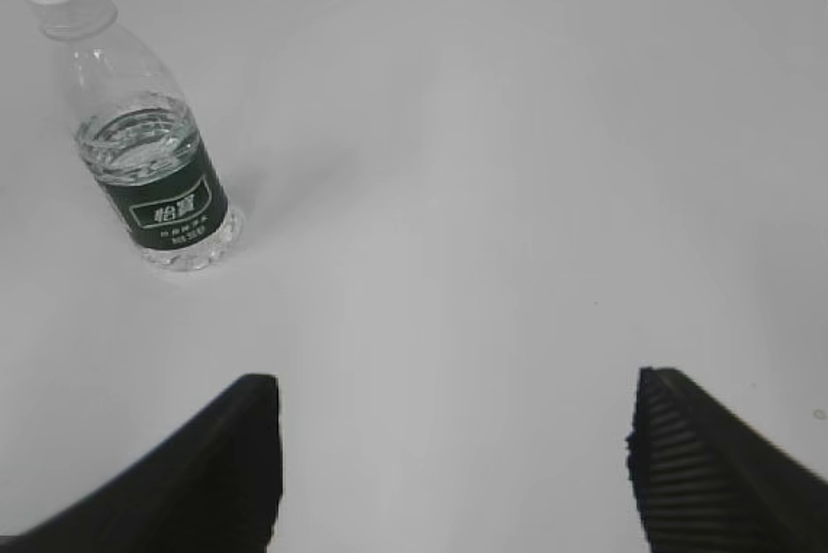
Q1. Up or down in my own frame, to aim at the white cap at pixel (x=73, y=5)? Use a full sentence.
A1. To point straight at the white cap at pixel (x=73, y=5), the robot's hand shifts in its camera picture up.

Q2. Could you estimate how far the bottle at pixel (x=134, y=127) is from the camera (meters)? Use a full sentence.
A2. In camera coordinates, the bottle at pixel (x=134, y=127) has a depth of 0.354 m.

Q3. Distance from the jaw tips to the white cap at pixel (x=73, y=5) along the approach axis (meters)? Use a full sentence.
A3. Measured along the approach axis, the fingertips are short of the white cap at pixel (x=73, y=5) by 0.232 m.

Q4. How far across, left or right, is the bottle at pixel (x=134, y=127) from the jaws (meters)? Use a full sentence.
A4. The arm's lateral step to align the jaws with the bottle at pixel (x=134, y=127) is 0.156 m left.

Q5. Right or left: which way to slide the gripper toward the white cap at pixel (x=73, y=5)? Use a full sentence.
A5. The white cap at pixel (x=73, y=5) is positioned to the gripper's left.

